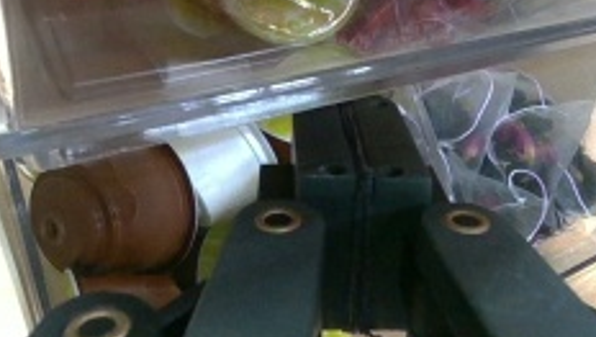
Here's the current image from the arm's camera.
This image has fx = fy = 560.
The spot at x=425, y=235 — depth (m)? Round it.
0.08 meters or so.

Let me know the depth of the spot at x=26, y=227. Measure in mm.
Roughly 144 millimeters.

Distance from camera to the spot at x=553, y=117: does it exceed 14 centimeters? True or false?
True

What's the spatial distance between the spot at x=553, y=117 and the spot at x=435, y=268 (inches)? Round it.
Roughly 8 inches.

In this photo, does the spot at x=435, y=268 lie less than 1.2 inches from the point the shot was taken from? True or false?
False

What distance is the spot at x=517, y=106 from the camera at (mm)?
I'd say 259 millimeters.

